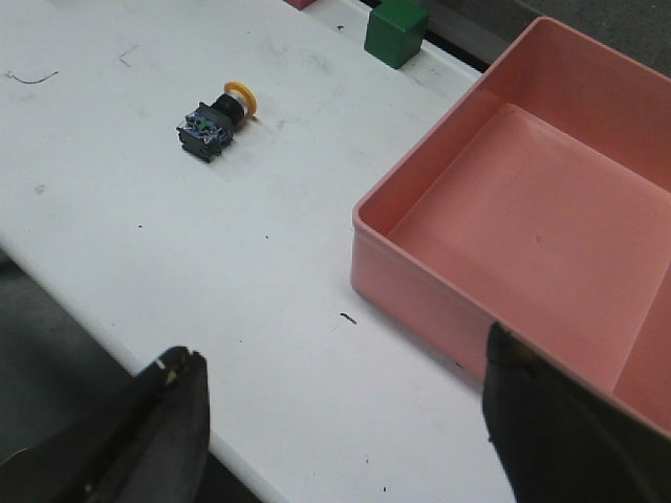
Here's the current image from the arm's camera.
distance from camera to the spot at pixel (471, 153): 0.526 m
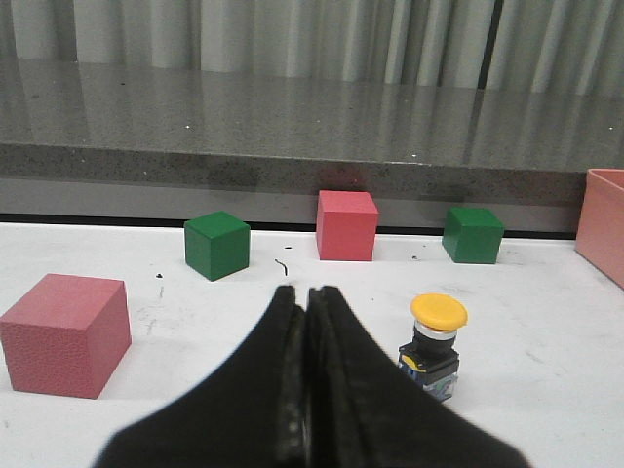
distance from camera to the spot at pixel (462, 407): 0.348 m
